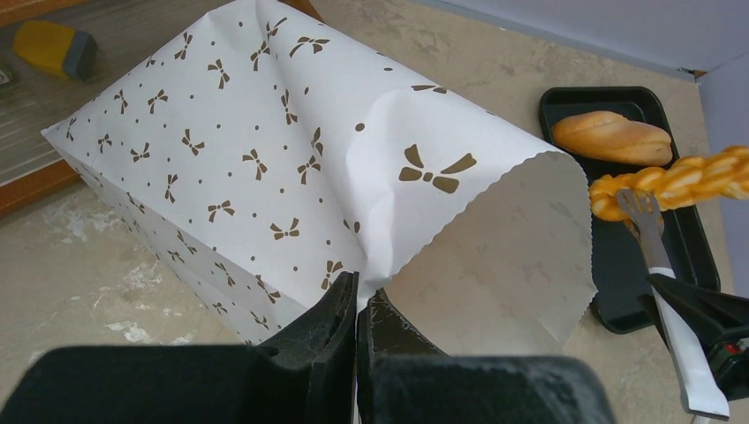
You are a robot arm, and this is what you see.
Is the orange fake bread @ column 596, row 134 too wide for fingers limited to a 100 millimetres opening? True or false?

false

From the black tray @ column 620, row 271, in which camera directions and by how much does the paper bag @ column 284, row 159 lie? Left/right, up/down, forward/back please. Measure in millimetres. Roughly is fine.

387 millimetres left, then 108 millimetres up, then 327 millimetres back

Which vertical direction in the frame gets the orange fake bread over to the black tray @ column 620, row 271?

down

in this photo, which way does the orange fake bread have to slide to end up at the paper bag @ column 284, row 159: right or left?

left

